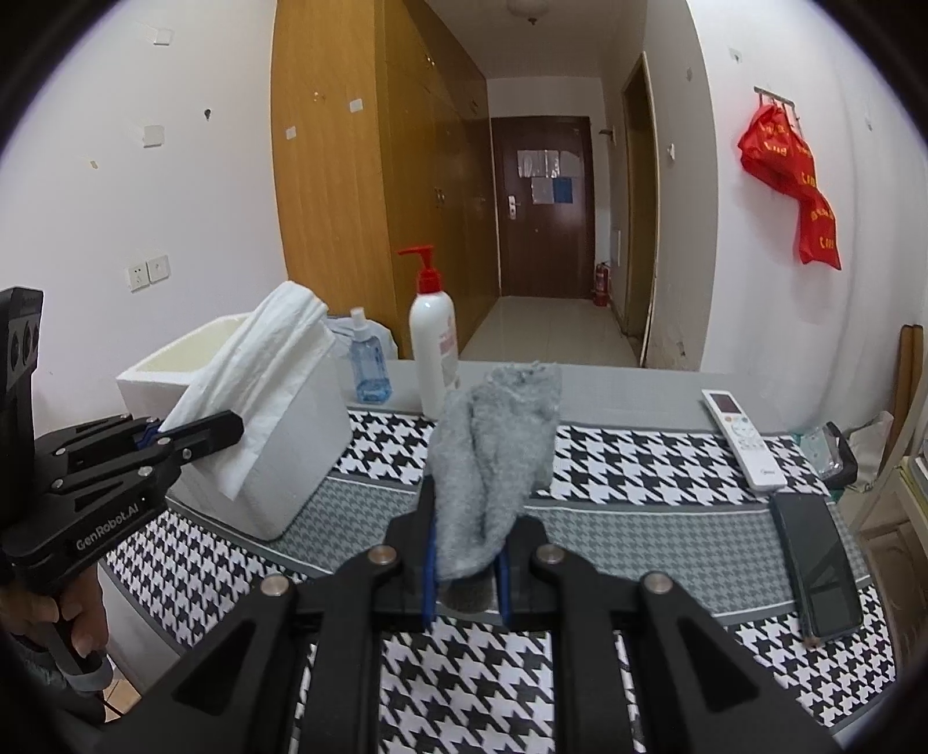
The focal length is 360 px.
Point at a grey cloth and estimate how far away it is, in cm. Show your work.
Position in the image: (491, 446)
Endpoints: (428, 465), (551, 478)
Size in pixels = sqrt((551 - 428)^2 + (478 - 465)^2) = 124 px
True size: about 3.8 cm
Distance from the camera = focal length * true size / size in pixels = 360 * 3.8 / 124 = 11.0 cm
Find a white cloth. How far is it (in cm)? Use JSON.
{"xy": [253, 378], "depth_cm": 16.8}
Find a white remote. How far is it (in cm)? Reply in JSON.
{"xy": [758, 464], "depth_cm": 26.5}
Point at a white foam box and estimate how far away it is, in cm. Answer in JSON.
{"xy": [311, 435], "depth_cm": 31.9}
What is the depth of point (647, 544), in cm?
24.0
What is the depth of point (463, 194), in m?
2.288
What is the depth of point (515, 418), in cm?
11.1
